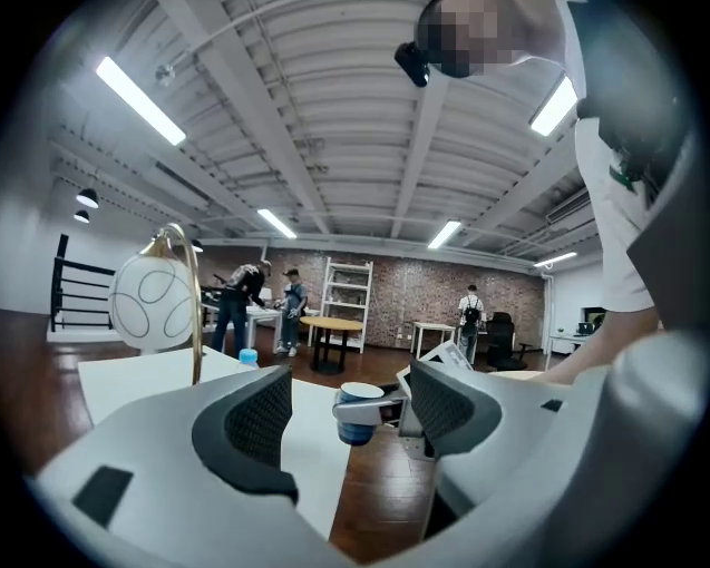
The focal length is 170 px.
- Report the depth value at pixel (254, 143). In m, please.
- 1.67 m
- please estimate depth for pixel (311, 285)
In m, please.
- 4.50 m
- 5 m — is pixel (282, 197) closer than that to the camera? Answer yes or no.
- Yes
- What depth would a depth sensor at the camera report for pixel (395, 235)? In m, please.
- 3.82 m
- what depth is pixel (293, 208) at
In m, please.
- 3.56 m
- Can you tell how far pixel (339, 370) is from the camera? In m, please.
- 2.54 m
